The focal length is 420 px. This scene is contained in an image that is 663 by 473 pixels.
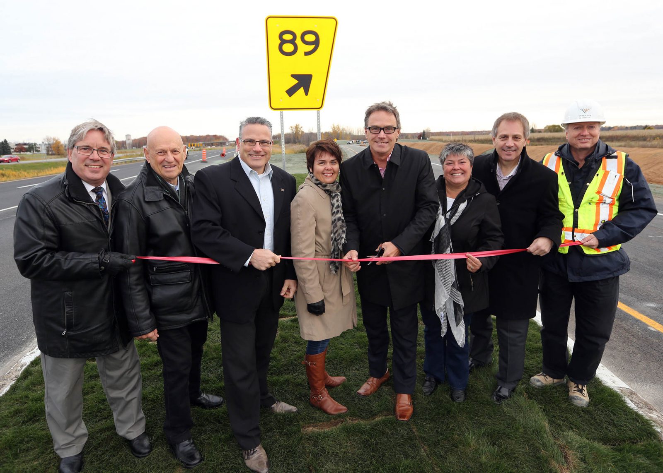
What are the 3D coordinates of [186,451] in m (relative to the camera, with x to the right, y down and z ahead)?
(-1.01, 1.49, 2.89)

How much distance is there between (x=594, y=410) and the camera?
3.32 m

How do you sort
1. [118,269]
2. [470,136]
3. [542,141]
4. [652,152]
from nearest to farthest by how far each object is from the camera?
[118,269], [652,152], [542,141], [470,136]

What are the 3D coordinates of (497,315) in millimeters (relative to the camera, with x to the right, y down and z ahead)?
(1430, 686, 3592)

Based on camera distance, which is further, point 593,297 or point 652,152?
point 652,152

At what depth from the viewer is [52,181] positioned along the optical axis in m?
2.67

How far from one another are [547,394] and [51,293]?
384cm

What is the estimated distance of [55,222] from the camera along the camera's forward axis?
100 inches

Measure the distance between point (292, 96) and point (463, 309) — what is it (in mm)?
2988

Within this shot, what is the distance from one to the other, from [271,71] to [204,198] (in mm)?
2359

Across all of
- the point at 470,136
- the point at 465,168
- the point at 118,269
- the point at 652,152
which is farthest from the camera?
the point at 470,136

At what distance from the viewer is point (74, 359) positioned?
2.74 m

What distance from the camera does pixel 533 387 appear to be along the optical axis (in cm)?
366

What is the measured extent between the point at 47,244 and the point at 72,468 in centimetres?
152

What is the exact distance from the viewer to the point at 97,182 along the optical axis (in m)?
2.74

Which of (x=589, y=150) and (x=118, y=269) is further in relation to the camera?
(x=589, y=150)

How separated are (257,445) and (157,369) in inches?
63.0

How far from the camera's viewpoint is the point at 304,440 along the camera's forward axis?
3070mm

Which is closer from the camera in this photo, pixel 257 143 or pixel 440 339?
pixel 257 143

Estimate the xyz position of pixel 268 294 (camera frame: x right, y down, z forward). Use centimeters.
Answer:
(-47, 43, 312)

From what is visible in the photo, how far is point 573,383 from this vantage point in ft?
11.7

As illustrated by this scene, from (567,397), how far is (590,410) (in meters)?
0.20

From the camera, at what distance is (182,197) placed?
2918 millimetres
